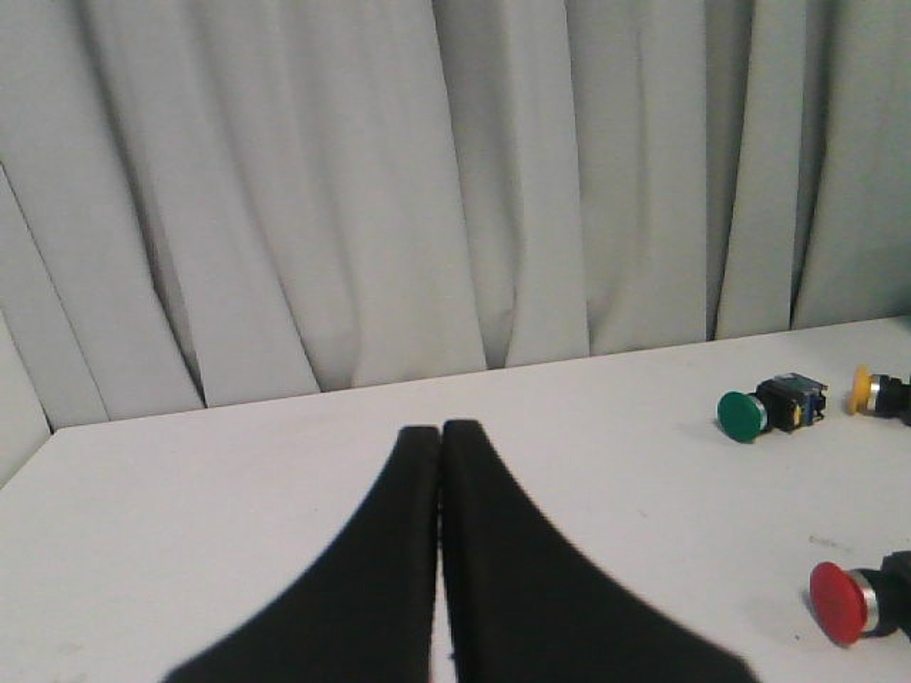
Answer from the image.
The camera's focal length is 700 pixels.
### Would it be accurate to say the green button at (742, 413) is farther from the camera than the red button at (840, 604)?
yes

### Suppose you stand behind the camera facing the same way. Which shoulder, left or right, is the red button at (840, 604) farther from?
left

